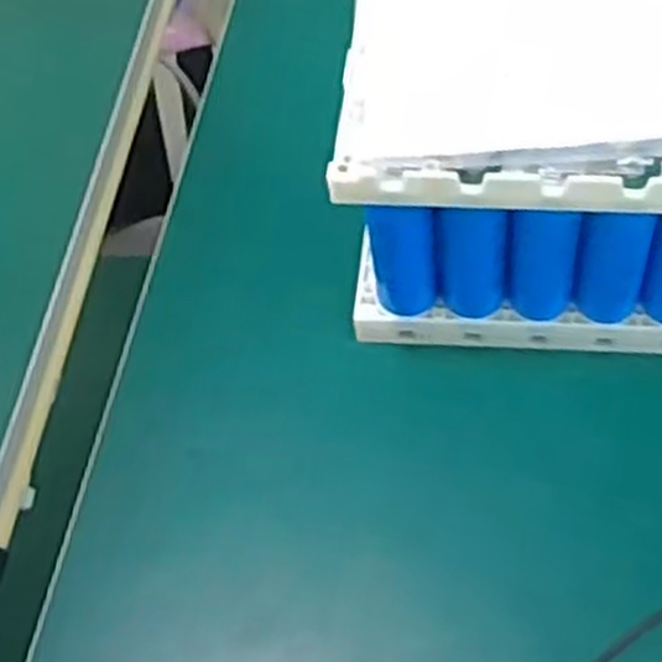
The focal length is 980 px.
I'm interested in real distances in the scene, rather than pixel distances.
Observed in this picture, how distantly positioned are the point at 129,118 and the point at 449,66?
0.256 m

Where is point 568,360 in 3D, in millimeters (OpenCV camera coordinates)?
(157, 20, 634)

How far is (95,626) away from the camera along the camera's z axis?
570 millimetres

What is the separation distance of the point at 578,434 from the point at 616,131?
0.198 metres

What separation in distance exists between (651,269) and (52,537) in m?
0.386

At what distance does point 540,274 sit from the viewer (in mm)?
592

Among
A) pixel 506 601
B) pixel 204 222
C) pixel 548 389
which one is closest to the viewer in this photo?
pixel 506 601

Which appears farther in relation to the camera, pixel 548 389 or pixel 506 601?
pixel 548 389

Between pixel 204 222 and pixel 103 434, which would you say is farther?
pixel 204 222

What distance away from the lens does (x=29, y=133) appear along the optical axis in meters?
0.740

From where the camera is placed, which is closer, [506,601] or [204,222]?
[506,601]

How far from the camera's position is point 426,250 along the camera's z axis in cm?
58.1

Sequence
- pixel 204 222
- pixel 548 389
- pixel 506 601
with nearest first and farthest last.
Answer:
pixel 506 601 → pixel 548 389 → pixel 204 222

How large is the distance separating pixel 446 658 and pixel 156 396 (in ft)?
0.820

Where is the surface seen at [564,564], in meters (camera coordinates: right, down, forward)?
(0.137, 0.137, 0.561)

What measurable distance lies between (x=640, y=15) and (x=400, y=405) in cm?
27.8

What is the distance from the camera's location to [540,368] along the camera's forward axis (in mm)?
637

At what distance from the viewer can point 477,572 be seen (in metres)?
0.570

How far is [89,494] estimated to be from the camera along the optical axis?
0.613 m

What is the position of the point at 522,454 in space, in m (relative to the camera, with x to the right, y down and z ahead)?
(0.122, 0.079, 0.612)

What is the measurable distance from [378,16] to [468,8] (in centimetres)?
5.2

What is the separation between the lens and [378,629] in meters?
0.555

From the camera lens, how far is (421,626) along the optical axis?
21.80 inches
